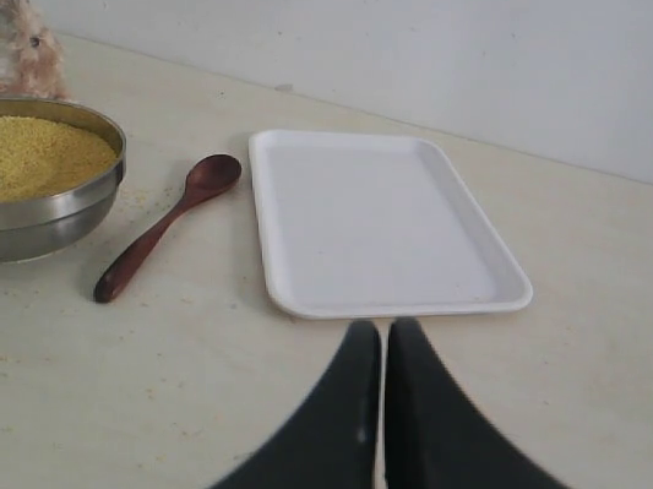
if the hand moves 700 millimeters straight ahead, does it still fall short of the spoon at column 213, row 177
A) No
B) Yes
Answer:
A
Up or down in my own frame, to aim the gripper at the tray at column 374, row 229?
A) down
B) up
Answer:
A
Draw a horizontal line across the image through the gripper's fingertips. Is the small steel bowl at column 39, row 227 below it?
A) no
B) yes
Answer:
A
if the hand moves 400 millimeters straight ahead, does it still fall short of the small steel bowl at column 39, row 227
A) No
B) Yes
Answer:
A
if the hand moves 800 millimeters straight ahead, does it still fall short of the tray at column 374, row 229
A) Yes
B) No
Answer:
B
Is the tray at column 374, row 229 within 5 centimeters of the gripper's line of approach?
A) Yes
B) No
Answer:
B
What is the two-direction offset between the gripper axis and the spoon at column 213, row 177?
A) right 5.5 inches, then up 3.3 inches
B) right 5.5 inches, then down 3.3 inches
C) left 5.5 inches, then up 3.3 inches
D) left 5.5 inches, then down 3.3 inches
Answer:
D
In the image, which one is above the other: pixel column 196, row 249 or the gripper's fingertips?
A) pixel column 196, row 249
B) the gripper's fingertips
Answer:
A
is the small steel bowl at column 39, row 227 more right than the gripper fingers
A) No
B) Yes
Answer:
A
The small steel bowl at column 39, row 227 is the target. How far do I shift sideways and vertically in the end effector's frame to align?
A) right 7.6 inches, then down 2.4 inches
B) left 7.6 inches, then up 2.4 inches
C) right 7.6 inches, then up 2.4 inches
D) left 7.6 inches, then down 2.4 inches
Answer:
D
